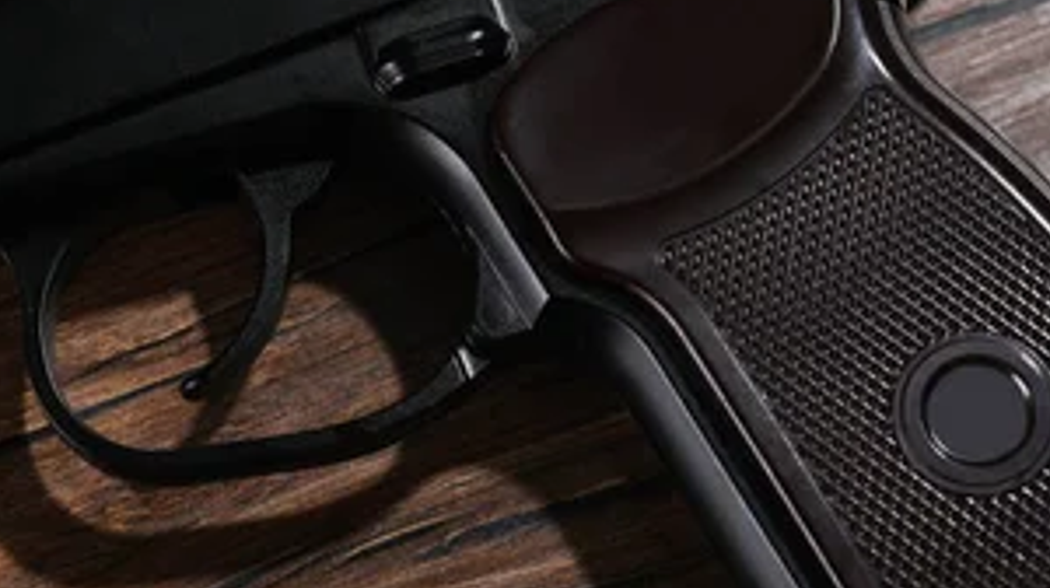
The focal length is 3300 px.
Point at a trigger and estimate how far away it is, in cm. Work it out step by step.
Position in the image: (274, 267)
Endpoints: (218, 393), (299, 166)
Span in the image = √((299 - 218)² + (393 - 166)²) = 241 px
Physical span ≈ 2.7 cm
Distance = focal length · physical span / span in the image = 3300 · 2.7 / 241 = 37.0 cm
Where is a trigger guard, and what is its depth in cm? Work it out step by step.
Position in the image: (218, 456)
Endpoints: (22, 355), (411, 432)
Span in the image = √((411 - 22)² + (432 - 355)²) = 397 px
Physical span ≈ 4.3 cm
Distance = focal length · physical span / span in the image = 3300 · 4.3 / 397 = 35.7 cm
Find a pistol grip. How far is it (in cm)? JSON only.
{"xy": [901, 358], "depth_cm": 33.7}
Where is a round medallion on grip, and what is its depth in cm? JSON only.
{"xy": [978, 414], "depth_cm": 33.5}
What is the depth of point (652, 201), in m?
0.34
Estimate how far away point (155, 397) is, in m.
0.38
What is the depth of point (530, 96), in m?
0.35
